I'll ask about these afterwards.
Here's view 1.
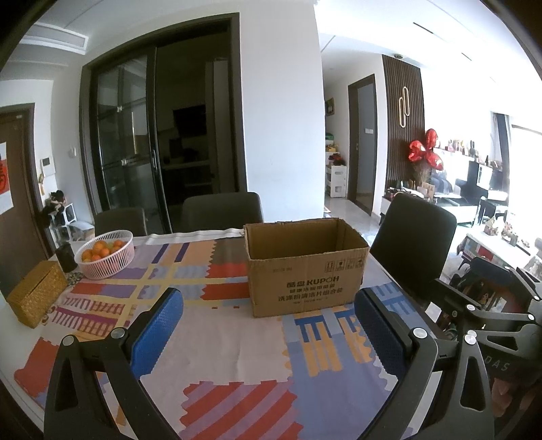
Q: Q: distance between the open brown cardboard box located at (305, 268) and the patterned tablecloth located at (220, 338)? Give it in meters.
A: 0.213 m.
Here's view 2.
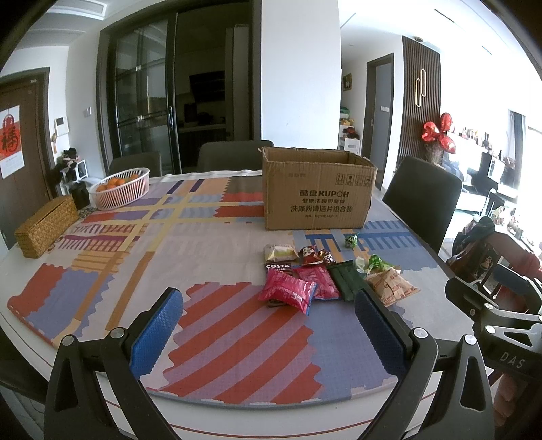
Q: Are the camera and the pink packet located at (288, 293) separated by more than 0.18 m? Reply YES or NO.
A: YES.
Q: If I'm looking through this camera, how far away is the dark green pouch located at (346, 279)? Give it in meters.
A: 0.302 m.
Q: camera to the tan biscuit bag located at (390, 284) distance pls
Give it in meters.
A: 0.259 m.
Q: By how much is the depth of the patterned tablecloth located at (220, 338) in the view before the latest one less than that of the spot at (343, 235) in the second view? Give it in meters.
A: 0.074 m.
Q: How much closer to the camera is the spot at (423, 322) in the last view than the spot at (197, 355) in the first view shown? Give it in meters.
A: 0.092 m.
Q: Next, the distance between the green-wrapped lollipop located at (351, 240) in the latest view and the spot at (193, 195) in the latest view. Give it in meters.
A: 0.481 m.
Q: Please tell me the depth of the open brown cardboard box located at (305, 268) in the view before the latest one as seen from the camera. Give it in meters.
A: 0.356 m.
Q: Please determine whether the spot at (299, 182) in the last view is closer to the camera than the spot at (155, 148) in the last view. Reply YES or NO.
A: YES.
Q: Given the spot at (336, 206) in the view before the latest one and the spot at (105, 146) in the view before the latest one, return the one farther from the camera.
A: The spot at (336, 206) in the view before the latest one.
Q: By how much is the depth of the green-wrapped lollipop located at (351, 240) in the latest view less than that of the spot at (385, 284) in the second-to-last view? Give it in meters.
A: 0.088 m.
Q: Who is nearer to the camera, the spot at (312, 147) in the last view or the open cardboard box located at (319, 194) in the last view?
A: The open cardboard box located at (319, 194) in the last view.
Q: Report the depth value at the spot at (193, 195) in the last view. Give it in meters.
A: 0.619 m.
